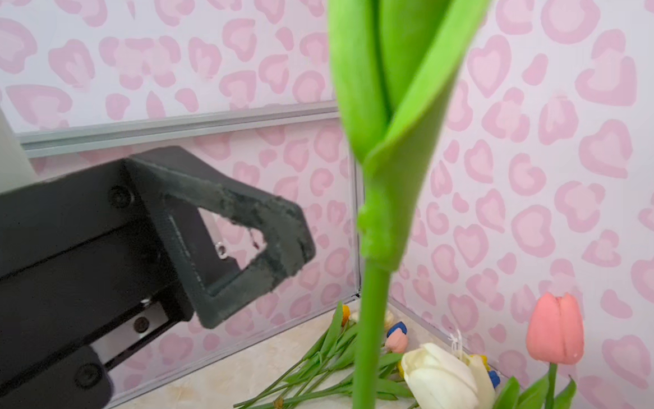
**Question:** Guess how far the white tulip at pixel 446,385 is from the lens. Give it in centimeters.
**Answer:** 18.6

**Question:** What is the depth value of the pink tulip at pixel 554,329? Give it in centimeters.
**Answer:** 23.4

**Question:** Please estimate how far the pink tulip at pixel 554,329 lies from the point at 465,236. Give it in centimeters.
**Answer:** 41.5

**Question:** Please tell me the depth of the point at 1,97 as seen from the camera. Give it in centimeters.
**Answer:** 55.5

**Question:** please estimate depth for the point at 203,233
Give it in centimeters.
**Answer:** 14.5

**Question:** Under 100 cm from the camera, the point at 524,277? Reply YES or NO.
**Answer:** YES

